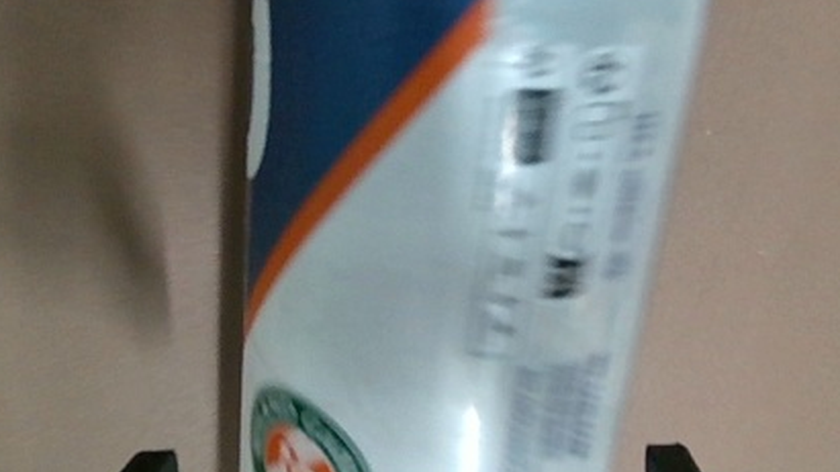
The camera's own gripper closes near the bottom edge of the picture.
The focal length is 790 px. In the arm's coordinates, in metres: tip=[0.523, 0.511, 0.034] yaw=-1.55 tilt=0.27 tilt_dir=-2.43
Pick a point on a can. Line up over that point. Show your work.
Can: at (462, 293)
Where the gripper would land: (414, 460)
Gap right in the image ≈ 0.006 m
Gap up in the image ≈ 0.049 m
Image right, in the arm's axes = (cos(yaw), sin(yaw)) = (cos(-1.55), sin(-1.55)) = (0.021, -1.000)
Image up, in the arm's axes = (-sin(yaw), cos(yaw)) = (1.000, 0.021)
Move = gap right · image right + gap up · image up = 0.006 · (0.021, -1.000) + 0.049 · (1.000, 0.021) = (0.049, -0.005) m
Target = tip + move = (0.523, 0.511) + (0.049, -0.005) = (0.572, 0.506) m
Distance to move = √(0.049² + (-0.005)²) = 0.049 m
Lined up before moving (within 0.02 m)? 0.049 ≥ 0.02, so no
